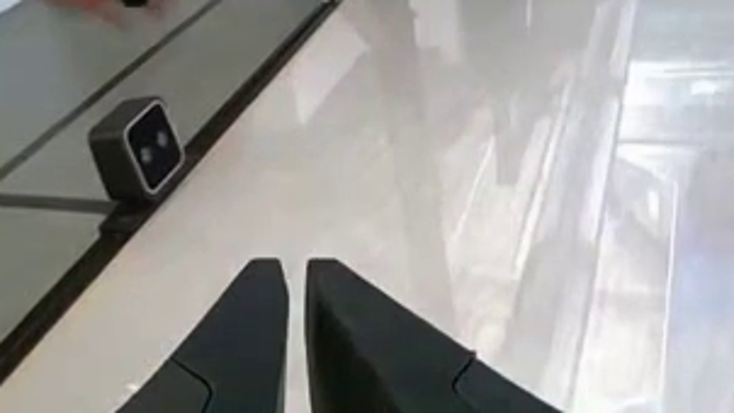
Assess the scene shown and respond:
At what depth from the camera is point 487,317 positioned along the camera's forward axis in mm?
313

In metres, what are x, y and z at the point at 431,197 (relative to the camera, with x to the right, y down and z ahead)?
(0.028, -0.004, 0.380)

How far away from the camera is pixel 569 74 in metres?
0.459

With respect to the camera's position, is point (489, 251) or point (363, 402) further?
point (489, 251)

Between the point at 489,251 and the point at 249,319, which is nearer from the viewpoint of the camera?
the point at 249,319

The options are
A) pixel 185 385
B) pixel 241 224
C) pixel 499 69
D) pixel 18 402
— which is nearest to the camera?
pixel 185 385

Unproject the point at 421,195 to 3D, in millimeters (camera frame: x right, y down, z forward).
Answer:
(24, -6, 383)

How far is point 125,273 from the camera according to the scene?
0.370 meters

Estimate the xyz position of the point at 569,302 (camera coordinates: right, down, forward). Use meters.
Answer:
(0.074, 0.035, 0.314)

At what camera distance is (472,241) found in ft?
1.151

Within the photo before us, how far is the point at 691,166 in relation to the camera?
37.0cm

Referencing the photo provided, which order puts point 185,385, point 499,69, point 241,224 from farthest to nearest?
point 499,69 > point 241,224 > point 185,385

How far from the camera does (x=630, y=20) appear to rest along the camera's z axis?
1.658 ft

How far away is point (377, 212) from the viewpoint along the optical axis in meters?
0.378

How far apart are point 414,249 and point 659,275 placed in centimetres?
9.4

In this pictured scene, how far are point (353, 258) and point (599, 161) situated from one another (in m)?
0.123

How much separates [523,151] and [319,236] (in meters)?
0.110

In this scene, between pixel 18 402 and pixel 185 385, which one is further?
pixel 18 402

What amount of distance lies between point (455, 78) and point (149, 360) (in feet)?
0.833

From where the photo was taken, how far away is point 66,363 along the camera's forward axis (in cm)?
32.2

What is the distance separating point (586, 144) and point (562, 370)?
5.64 inches

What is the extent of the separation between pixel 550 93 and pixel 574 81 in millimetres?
19

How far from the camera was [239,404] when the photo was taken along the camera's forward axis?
0.066 meters
